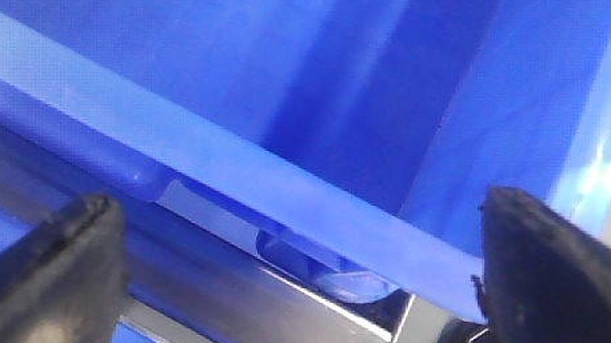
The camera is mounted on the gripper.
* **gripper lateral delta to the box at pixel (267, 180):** 0.6 cm to the left
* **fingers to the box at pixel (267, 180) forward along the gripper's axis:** 5.0 cm
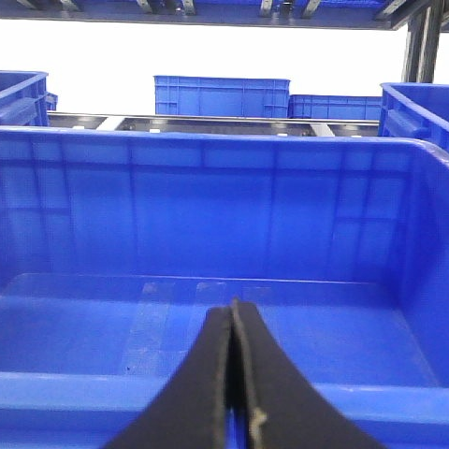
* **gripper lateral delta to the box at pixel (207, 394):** 0.5 cm to the left
